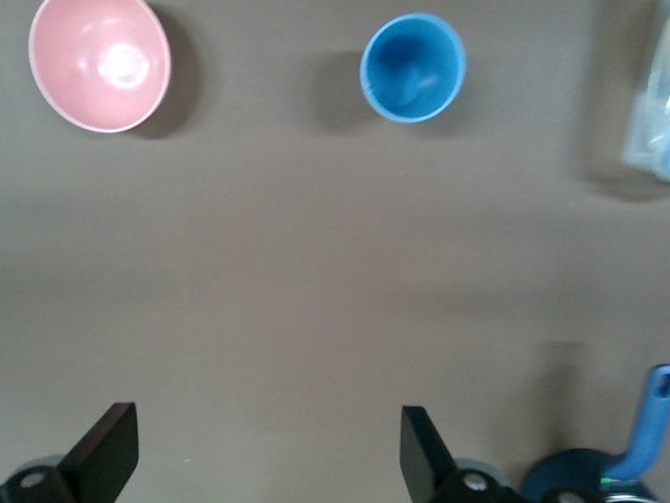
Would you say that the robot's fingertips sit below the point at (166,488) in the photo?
nope
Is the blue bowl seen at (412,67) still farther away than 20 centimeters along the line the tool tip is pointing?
yep
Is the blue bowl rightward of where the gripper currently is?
yep
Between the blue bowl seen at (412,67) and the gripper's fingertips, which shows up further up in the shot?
the blue bowl seen at (412,67)
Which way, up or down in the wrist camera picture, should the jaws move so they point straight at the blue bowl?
up
